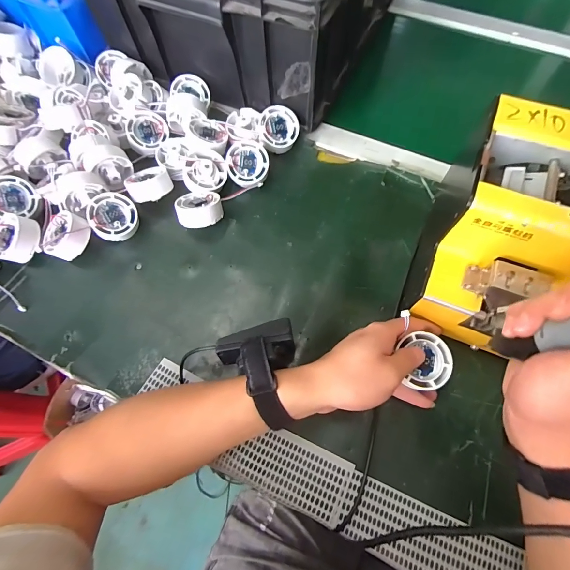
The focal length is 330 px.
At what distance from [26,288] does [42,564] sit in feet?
1.01

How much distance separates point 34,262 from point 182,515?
34.89 inches

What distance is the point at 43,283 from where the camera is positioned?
39.6cm

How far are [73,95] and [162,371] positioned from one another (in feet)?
1.30

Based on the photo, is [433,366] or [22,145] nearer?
[433,366]

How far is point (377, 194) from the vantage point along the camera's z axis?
430mm

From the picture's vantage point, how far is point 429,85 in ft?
3.17

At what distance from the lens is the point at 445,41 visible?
2.935 feet

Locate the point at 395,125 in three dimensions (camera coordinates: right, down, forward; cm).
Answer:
(35.0, -50.7, 103.9)

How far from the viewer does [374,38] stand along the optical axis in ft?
1.96

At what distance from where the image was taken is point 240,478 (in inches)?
12.06

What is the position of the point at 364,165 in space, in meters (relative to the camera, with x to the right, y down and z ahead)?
(0.108, -0.162, 0.443)

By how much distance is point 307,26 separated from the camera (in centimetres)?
33.9

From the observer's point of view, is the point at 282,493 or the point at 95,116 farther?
the point at 95,116

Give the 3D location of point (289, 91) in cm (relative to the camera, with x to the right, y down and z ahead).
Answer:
(0.5, -25.1, 42.4)

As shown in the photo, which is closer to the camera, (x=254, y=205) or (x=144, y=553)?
(x=254, y=205)

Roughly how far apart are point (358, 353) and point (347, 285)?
0.399 ft

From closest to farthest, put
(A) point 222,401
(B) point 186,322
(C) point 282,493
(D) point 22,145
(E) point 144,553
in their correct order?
(A) point 222,401 → (C) point 282,493 → (B) point 186,322 → (D) point 22,145 → (E) point 144,553

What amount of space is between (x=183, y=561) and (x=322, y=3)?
4.112 ft

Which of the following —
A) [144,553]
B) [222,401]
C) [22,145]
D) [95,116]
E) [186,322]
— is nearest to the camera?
[222,401]

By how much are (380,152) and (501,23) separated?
1.156ft

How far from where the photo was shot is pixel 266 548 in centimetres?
42.3

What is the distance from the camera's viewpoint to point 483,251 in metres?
0.29
